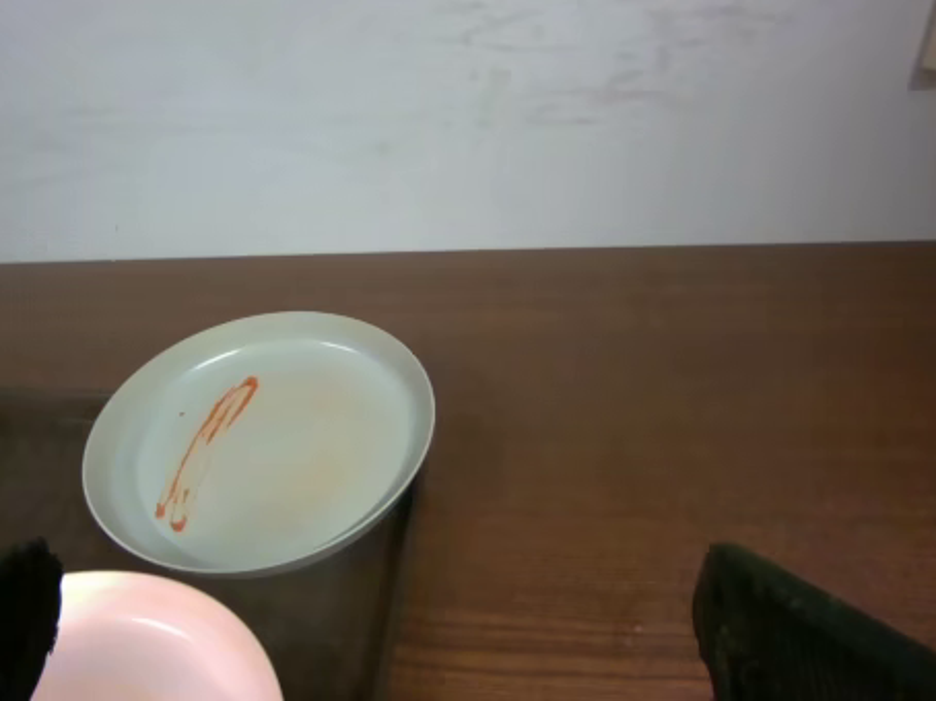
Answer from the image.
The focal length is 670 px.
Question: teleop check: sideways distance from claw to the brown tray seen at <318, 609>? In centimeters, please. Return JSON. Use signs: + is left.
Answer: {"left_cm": 2.5}

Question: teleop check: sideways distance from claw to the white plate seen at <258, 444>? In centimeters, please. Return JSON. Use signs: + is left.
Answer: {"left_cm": 6.7}

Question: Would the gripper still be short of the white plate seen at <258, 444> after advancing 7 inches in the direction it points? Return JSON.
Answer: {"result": true}

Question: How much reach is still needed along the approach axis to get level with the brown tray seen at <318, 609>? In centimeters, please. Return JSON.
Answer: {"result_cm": 14.0}

